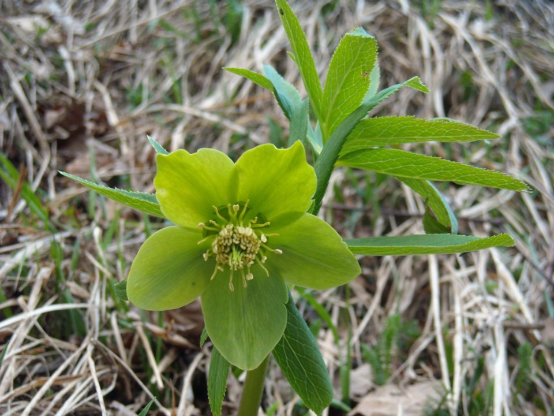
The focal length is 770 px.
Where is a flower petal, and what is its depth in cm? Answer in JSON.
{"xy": [246, 316], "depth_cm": 18.2}
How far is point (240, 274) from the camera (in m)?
0.19
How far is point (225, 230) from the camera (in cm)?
18.3
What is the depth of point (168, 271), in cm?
17.7
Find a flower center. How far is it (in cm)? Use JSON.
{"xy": [236, 242], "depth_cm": 18.2}
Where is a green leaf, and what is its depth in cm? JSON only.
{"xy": [427, 167], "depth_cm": 18.8}
